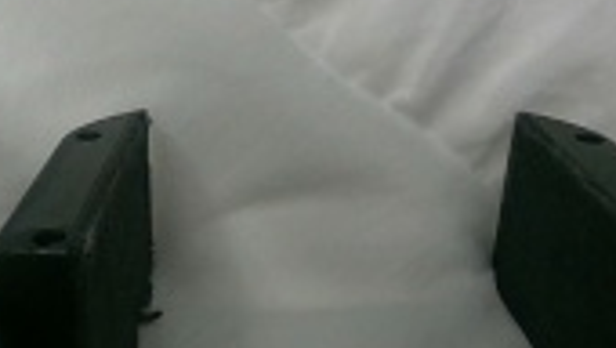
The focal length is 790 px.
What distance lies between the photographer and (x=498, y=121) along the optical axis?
0.462 feet

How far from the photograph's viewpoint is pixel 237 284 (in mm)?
135

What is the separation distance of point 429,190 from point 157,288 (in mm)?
50

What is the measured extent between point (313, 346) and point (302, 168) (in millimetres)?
31

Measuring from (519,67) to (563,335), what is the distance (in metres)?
0.059

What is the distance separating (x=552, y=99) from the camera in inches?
5.54

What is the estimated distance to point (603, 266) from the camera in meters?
0.088

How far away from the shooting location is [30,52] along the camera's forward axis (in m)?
0.152

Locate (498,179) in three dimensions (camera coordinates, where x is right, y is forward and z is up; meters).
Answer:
(0.032, 0.139, -0.001)

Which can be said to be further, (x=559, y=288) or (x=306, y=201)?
(x=306, y=201)

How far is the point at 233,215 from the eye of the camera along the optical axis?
0.457 feet

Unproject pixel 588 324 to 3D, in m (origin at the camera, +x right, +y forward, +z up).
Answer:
(0.031, 0.091, -0.017)

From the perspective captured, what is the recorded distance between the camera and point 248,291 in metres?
0.135

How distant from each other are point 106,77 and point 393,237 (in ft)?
0.202

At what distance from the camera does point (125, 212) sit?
9.8cm

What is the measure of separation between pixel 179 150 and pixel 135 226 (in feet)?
0.111

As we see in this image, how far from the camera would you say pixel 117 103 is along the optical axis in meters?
0.147

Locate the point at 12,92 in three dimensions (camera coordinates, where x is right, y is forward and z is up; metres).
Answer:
(-0.058, 0.151, 0.016)
